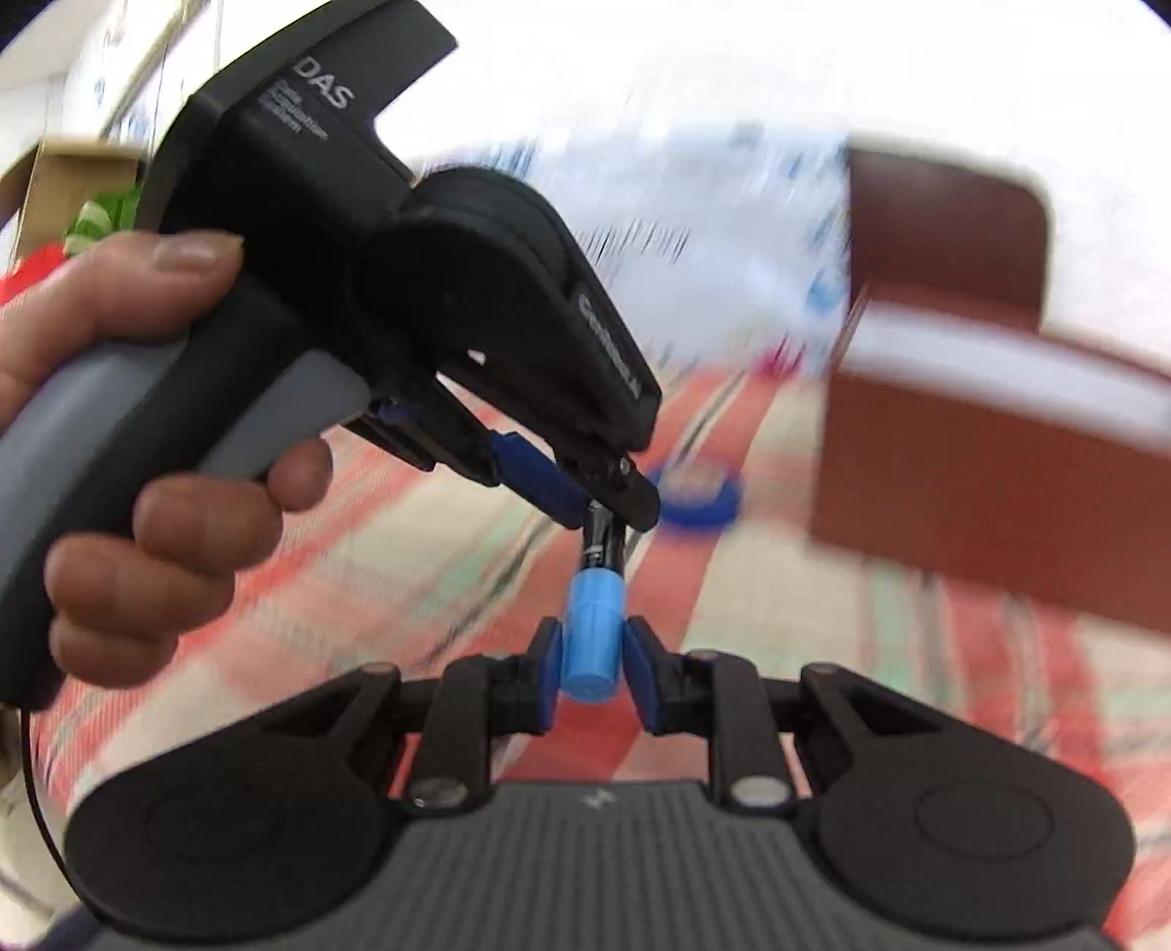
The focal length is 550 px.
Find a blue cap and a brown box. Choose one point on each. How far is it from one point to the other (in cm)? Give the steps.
Blue cap: at (595, 612), depth ≈ 13.0 cm
Brown box: at (945, 473), depth ≈ 20.4 cm
Gap across the image ≈ 15.8 cm
Depth gap = 20.4 - 13.0 = 7.4 cm
Distance = sqrt(gap across the image^2 + depth gap^2) = sqrt(15.8^2 + 7.4^2) = 17.4 cm
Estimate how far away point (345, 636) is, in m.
0.215
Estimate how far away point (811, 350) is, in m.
0.475
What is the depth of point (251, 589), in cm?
24.3
